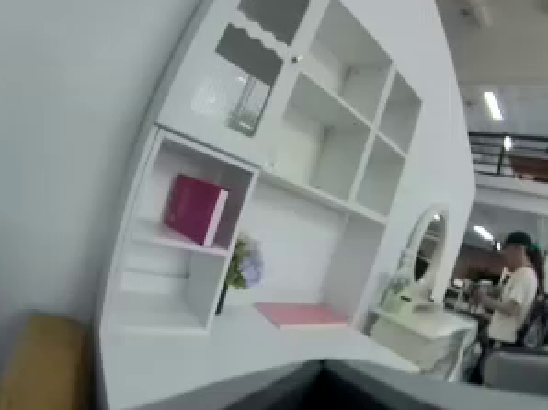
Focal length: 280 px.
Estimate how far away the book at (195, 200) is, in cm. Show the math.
True size ≈ 16.7 cm
Opposite edges: (183, 237), (202, 181)
Size in pixels = √((202 − 183)² + (237 − 181)²) = 59 px
Distance from the camera = focal length × true size ÷ size in pixels = 280 × 16.7 ÷ 59 = 79.3 cm
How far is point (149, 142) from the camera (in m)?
0.559
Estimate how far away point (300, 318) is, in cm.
111.9
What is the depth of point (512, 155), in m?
3.954
